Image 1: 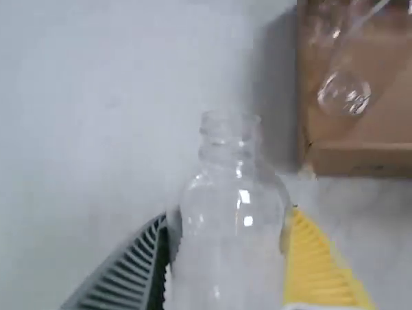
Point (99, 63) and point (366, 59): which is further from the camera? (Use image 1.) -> point (99, 63)
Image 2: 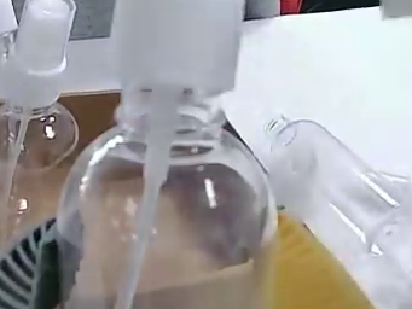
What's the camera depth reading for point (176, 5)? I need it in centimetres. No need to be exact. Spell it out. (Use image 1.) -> twenty-seven centimetres
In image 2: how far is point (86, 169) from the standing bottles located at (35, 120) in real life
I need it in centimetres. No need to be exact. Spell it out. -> thirteen centimetres
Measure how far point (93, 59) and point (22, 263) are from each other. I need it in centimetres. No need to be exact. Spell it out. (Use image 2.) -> forty-one centimetres
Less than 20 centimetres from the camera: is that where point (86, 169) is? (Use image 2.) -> yes
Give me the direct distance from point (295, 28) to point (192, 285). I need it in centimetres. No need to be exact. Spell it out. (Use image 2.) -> forty-nine centimetres
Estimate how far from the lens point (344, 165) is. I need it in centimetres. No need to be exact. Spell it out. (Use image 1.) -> nineteen centimetres
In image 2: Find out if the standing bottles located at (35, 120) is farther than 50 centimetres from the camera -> no
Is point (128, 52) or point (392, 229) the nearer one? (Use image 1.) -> point (392, 229)
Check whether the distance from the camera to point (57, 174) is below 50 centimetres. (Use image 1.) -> yes
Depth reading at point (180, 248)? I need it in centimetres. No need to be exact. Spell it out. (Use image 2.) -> ten centimetres
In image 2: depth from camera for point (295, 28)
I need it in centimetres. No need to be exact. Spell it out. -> fifty-six centimetres
